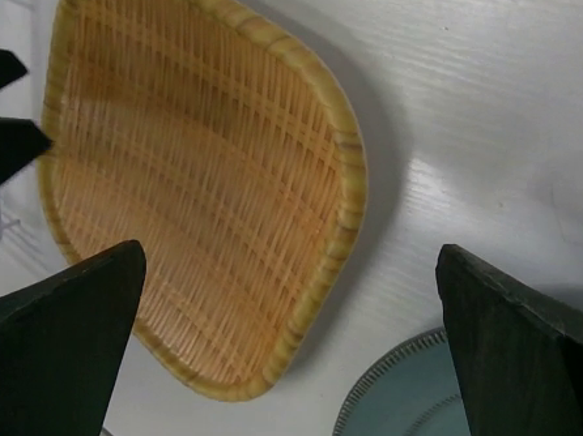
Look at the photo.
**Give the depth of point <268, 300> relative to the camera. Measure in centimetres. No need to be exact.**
25

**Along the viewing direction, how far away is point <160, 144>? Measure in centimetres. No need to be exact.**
27

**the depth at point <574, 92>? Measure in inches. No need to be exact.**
6

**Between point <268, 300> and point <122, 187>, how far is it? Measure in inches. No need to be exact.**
4

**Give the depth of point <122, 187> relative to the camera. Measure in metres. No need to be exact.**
0.29

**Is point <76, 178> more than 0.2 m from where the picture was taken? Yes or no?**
Yes

